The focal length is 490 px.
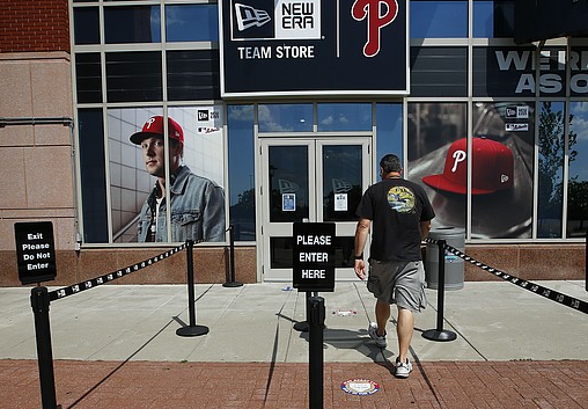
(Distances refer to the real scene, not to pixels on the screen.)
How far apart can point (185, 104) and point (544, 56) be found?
23.3ft

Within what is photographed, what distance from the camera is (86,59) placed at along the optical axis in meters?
10.2

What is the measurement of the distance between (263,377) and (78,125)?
24.7 feet

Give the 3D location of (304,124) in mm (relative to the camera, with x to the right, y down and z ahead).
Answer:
(242, -1541, 9769)

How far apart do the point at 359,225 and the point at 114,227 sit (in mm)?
6719

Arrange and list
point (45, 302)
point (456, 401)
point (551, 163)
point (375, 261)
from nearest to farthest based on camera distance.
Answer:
point (45, 302)
point (456, 401)
point (375, 261)
point (551, 163)

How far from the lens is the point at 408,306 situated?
460 cm

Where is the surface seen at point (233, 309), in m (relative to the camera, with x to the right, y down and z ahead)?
(-0.92, 1.64, 7.51)

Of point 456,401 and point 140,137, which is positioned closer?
point 456,401

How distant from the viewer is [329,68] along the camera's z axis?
948 centimetres

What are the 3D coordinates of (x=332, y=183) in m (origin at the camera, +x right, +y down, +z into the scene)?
(0.78, -0.39, 9.66)

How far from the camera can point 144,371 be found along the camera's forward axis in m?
4.96

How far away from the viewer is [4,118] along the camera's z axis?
1005 centimetres

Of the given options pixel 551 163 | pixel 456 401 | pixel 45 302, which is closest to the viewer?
pixel 45 302

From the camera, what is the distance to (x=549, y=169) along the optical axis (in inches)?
376

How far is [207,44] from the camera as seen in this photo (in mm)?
9973

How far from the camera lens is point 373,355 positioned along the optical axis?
520 centimetres

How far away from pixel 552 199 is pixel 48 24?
10417 mm

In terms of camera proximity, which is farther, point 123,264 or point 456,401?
point 123,264

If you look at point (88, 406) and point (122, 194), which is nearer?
point (88, 406)

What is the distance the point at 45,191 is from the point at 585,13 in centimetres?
1042

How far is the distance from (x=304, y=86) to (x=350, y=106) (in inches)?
37.9

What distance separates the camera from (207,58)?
32.8ft
